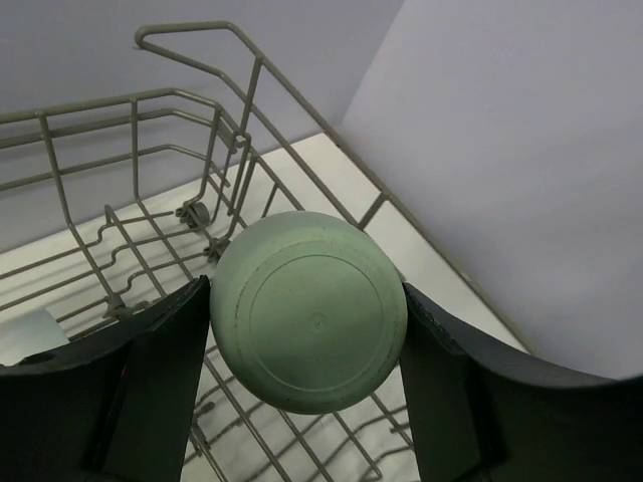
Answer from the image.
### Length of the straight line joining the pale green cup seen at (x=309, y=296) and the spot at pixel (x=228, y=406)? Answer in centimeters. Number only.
26.4

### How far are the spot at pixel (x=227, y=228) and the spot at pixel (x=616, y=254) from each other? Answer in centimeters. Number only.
44.5

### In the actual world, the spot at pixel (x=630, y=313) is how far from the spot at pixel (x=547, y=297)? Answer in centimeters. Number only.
8.9

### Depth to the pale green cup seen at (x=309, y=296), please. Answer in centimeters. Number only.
10.7

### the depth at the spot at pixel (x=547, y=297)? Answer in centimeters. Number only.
52.1

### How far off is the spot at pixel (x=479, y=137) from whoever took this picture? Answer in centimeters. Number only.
49.3

